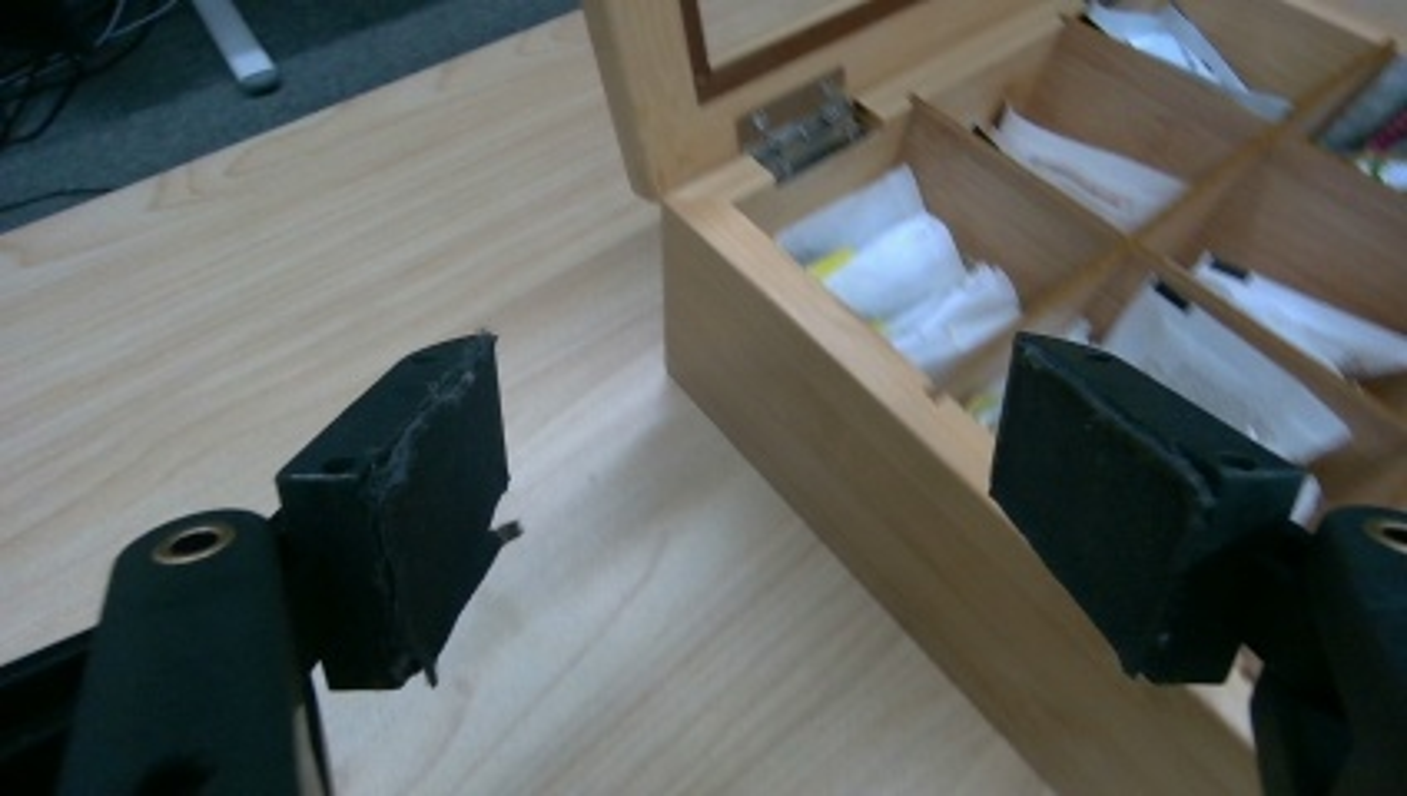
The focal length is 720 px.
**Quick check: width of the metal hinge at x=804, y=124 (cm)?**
1.9 centimetres

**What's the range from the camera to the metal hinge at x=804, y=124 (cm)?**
19.1 centimetres

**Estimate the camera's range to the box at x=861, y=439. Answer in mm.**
160 millimetres

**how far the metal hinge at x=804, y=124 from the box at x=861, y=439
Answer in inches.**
3.5 inches

